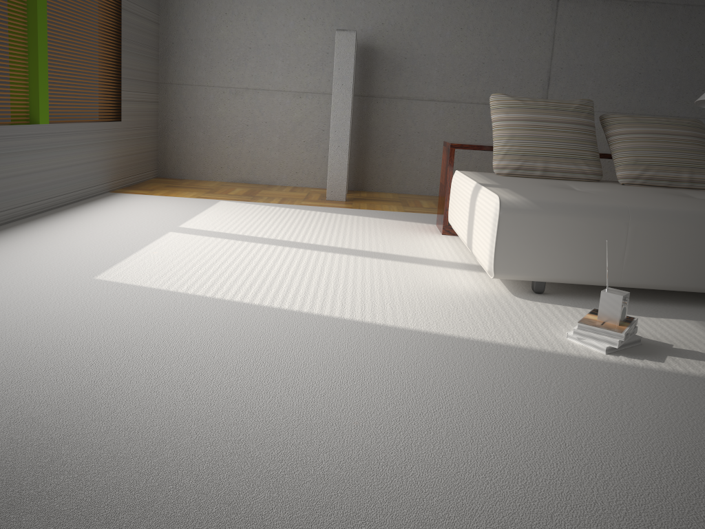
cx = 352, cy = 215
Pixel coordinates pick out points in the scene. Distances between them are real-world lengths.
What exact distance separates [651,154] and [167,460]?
392cm

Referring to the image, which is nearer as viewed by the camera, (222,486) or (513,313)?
(222,486)

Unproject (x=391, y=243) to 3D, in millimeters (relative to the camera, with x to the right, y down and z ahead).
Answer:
(277, 197, 4335)

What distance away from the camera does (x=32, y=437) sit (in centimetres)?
161

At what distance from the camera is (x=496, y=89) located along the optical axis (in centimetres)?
693

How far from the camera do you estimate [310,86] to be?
696cm

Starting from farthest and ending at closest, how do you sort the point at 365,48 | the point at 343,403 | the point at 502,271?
the point at 365,48
the point at 502,271
the point at 343,403

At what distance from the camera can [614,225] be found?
10.3ft

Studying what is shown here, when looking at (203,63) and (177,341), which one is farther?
(203,63)

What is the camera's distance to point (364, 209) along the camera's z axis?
5769 millimetres

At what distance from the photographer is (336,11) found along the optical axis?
6.81m

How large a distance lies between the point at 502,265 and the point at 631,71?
188 inches

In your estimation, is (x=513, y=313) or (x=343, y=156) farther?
(x=343, y=156)

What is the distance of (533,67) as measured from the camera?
687 cm

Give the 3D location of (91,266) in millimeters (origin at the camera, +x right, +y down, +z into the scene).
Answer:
(-1390, 272, 3246)

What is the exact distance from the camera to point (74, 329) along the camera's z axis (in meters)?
2.37

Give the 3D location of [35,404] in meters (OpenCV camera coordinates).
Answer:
(-0.93, 0.55, 1.78)

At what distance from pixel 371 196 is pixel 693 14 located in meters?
4.10

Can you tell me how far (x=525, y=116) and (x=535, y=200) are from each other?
1.49 meters

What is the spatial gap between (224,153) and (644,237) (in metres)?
5.04

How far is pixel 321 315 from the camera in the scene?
8.93 ft

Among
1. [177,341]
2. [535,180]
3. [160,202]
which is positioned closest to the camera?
[177,341]

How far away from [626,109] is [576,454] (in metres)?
6.09
